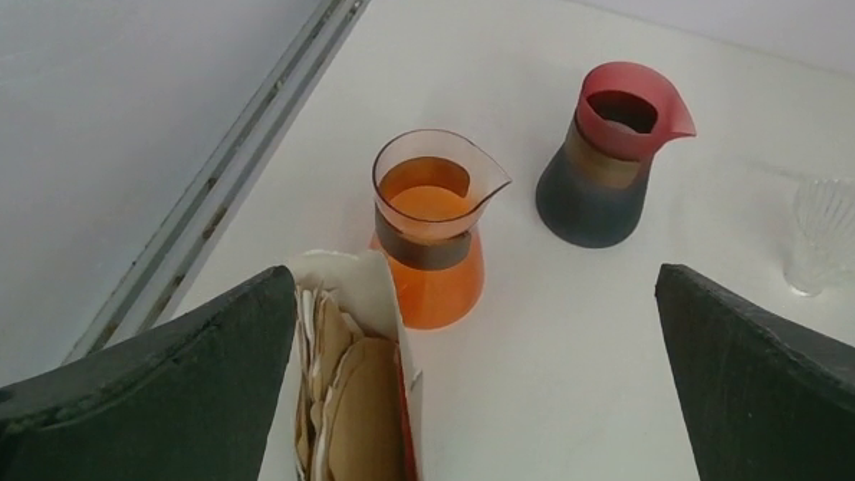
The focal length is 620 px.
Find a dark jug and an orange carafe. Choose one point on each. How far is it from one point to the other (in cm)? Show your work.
Dark jug: pixel (630, 115), depth ≈ 45.0 cm
Orange carafe: pixel (440, 180), depth ≈ 39.9 cm
Gap across the image ≈ 14.3 cm
Depth gap = 45.0 − 39.9 = 5.1 cm
Straight-line distance = √(gap across the image² + depth gap²) = √(14.3² + 5.1²) = 15.2 cm
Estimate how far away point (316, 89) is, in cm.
57.4
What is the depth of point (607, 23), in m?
0.680
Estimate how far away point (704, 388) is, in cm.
11.9
